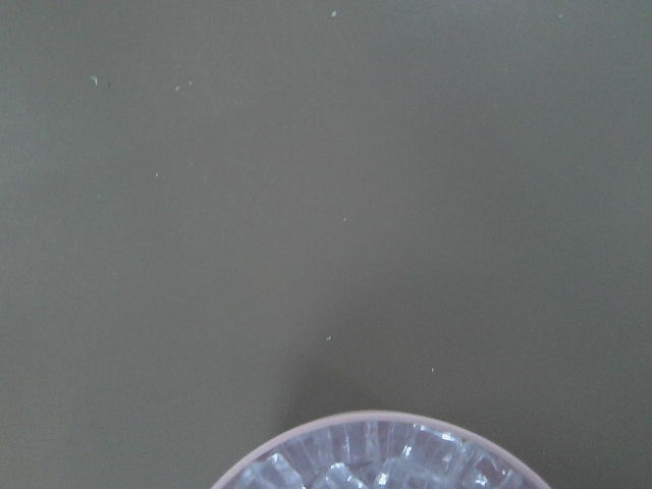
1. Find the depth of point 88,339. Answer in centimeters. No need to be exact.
31cm.
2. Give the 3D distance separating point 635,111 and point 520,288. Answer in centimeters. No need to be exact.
14cm.
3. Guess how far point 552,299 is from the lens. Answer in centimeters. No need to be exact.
31cm.
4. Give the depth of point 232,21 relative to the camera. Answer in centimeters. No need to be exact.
33cm.
